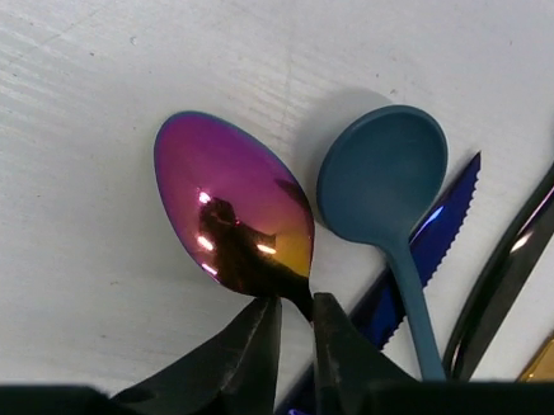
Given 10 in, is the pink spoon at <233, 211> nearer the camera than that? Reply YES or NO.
YES.
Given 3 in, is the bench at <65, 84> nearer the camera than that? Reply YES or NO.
NO.
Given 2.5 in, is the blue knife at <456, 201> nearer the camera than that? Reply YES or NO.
NO.
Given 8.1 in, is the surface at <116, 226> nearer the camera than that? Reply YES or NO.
YES.
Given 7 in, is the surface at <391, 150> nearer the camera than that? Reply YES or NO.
YES.
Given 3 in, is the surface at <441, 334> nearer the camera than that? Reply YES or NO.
NO.
